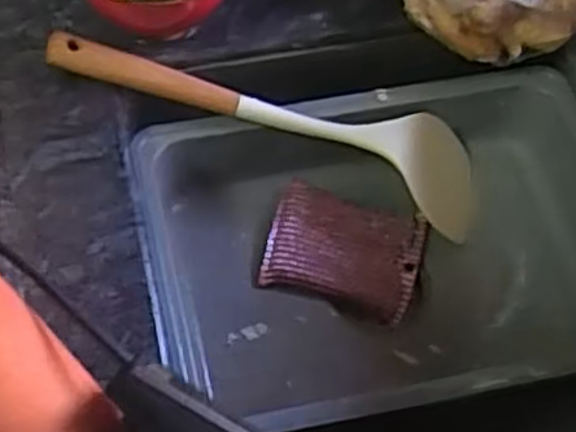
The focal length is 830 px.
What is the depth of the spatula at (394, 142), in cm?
64.3
